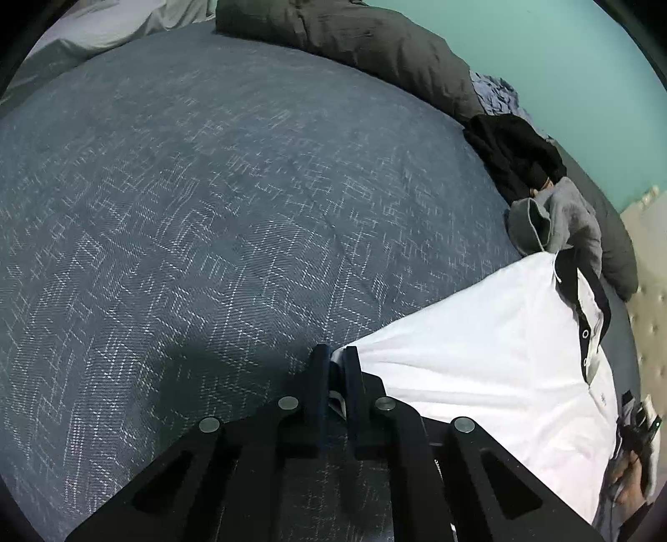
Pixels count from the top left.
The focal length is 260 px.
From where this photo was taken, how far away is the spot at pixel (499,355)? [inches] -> Approx. 6 in
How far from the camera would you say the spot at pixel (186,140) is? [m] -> Approx. 0.15 m
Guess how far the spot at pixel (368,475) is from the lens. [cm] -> Approx. 9 cm
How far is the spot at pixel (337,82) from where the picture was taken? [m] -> Approx. 0.30 m
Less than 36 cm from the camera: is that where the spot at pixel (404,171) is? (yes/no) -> Yes
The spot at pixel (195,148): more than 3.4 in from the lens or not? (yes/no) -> Yes
